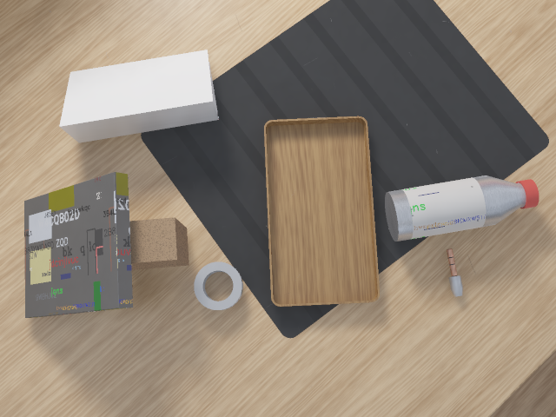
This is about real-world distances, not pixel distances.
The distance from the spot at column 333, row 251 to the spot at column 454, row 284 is 5.2 inches.
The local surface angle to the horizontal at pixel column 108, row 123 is 90°.
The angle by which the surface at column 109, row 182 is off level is 36°.
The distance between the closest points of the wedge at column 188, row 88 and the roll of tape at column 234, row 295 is 6.3 inches.
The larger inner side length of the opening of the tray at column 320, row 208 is 7.8 inches.
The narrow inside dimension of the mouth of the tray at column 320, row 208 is 4.3 inches.
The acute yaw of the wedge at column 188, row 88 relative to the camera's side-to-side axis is 10°.
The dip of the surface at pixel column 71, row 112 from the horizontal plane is 35°.
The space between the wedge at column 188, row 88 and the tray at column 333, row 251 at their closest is 2.1 inches.
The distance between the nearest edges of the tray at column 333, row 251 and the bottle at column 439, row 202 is 0.5 inches.
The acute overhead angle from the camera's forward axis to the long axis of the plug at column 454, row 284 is 8°.
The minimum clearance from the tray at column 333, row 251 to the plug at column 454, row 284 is 3.0 inches.
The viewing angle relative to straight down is 10°.
